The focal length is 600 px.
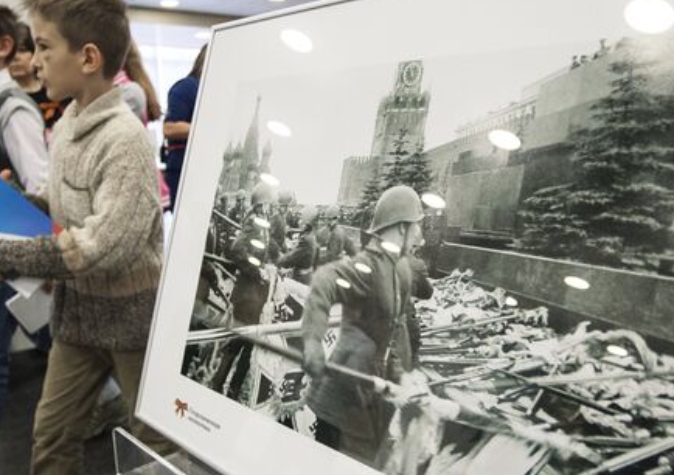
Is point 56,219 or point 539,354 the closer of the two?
point 539,354

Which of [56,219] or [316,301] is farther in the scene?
[56,219]

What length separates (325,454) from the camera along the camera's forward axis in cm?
70

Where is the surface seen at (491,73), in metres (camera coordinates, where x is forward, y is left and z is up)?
(0.61, -0.16, 0.16)

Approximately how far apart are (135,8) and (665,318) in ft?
36.3

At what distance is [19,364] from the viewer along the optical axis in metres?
3.55

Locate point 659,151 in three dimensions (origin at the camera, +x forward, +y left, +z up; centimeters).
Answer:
(47, -26, 7)

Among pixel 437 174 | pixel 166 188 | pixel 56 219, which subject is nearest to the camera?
pixel 437 174

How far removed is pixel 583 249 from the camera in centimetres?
51

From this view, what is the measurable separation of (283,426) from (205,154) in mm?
462

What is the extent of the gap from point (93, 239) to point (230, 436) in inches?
25.0

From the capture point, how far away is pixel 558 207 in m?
0.53

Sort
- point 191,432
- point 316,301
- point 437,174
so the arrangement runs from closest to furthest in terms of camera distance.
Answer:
point 437,174 → point 316,301 → point 191,432

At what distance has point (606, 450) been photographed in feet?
1.51

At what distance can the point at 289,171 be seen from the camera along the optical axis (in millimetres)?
834

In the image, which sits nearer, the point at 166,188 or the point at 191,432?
the point at 191,432

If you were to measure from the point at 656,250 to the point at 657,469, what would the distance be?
0.57ft

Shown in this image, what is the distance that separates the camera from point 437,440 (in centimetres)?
59

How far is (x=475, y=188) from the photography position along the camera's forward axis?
1.96 ft

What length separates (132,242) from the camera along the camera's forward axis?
4.37ft

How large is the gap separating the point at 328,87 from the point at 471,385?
1.41 ft

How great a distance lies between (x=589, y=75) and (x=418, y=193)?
0.21 meters

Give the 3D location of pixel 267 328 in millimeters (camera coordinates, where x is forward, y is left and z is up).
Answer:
(828, 89, -124)
